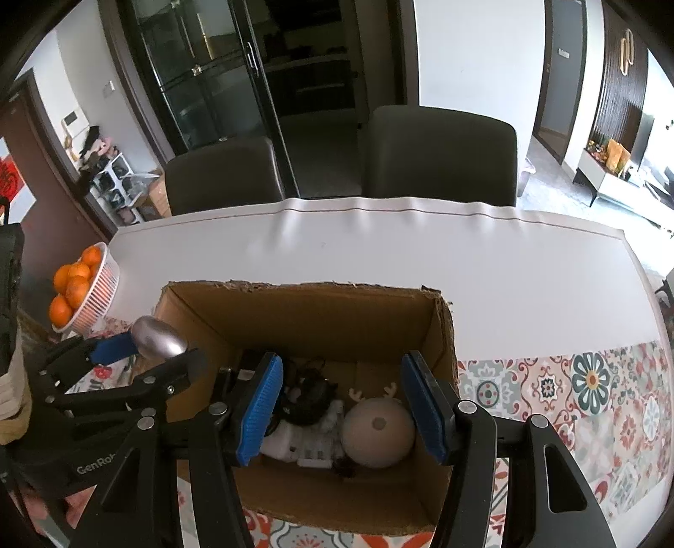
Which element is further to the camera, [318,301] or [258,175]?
[258,175]

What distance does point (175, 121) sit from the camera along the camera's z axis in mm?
1175

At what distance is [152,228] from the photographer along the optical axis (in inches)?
21.88

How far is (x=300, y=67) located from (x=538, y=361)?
3243 millimetres

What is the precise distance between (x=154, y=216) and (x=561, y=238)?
80.64 inches

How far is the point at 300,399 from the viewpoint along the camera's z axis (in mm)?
224

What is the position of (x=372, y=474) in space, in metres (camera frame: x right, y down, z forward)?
(0.034, 0.193, 0.195)

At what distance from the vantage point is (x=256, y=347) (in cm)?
28.9

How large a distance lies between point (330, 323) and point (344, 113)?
10.303ft

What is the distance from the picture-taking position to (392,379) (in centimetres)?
25.4

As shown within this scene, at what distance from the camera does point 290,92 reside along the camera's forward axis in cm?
250.3

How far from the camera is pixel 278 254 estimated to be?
0.415 metres

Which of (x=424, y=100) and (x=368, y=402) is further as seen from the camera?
(x=424, y=100)

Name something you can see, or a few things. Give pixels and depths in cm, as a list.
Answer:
- round reindeer toy [377, 430]: 20.0 cm

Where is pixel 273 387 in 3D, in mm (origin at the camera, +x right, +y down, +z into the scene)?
(-26, 46, 97)

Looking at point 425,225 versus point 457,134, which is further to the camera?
point 457,134

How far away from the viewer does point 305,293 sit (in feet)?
0.578

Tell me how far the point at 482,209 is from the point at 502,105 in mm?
948
